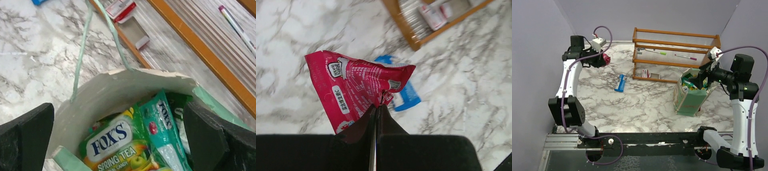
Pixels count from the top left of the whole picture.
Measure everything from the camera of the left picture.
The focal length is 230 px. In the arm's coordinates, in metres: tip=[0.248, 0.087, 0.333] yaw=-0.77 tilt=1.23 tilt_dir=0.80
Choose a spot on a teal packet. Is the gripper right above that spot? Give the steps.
Teal packet: at (168, 132)
Going straight down, the gripper lands at: (121, 134)
Offset right in the picture ≈ 0.066 m
Offset up in the picture ≈ 0.004 m
Picture right, in the arm's axes = (cos(yaw), sin(yaw)) = (cos(-0.77), sin(-0.77)) = (0.718, -0.696)
Picture up, in the arm's axes = (-sin(yaw), cos(yaw)) = (0.696, 0.718)
Move = offset right · picture right + offset up · picture up = 0.066 · (0.718, -0.696) + 0.004 · (0.696, 0.718) = (0.050, -0.043) m
Goal = tip + move = (0.248, 0.087) + (0.050, -0.043) = (0.298, 0.044) m
Length of the move = √(0.050² + (-0.043)²) = 0.066 m
Lined up (within 0.02 m)? 0.066 ≥ 0.02, so no
